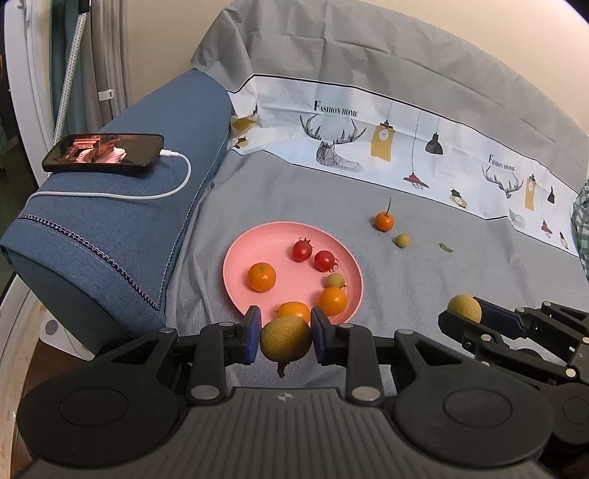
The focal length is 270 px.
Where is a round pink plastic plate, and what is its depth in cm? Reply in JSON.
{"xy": [239, 258], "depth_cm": 39.8}
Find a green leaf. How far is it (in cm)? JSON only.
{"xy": [446, 247], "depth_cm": 51.4}
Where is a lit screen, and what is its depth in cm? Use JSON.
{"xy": [103, 152], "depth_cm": 26.5}
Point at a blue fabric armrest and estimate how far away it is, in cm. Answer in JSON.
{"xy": [110, 221], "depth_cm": 23.4}
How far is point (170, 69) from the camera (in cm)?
78.3
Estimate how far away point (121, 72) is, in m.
0.717
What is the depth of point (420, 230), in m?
0.541
